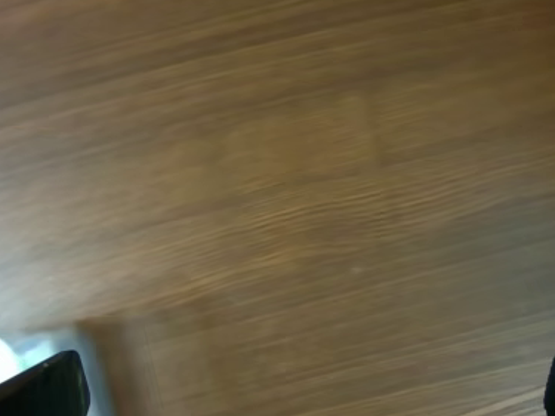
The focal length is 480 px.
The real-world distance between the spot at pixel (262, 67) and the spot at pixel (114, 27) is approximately 4.0 inches.
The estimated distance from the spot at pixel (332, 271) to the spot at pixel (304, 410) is 3.4 inches.
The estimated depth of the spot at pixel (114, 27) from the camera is 12.9 inches.
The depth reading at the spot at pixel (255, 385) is 11.8 inches.
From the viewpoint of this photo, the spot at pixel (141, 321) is 12.1 inches away.
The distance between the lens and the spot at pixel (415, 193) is 12.0 inches.
